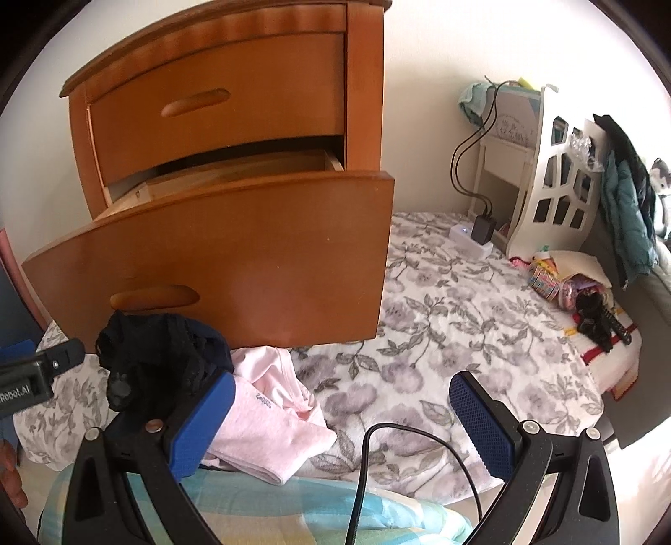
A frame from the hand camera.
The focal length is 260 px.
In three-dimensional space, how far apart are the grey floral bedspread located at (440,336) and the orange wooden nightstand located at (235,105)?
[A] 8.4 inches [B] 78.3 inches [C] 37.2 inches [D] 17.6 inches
D
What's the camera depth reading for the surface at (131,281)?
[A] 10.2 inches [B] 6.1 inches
B
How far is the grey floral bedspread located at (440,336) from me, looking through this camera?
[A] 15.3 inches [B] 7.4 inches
A
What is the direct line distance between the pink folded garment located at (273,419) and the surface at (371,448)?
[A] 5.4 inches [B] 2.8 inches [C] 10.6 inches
A
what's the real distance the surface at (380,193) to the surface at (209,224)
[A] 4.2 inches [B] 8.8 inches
A
